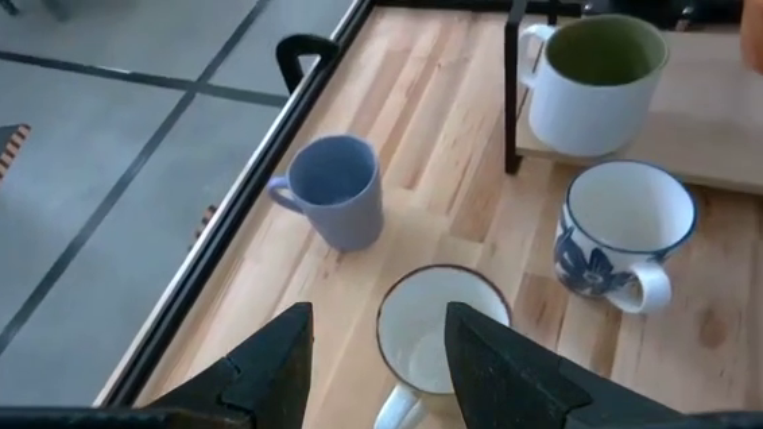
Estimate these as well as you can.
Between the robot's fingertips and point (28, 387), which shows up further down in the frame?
point (28, 387)
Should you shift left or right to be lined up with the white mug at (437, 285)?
right
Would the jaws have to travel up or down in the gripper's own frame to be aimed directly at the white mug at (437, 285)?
down
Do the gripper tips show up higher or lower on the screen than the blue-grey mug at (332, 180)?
lower
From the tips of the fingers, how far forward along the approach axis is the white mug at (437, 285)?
195mm
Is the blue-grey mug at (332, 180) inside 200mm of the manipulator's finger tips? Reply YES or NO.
NO
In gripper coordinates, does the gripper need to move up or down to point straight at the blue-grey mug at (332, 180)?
down
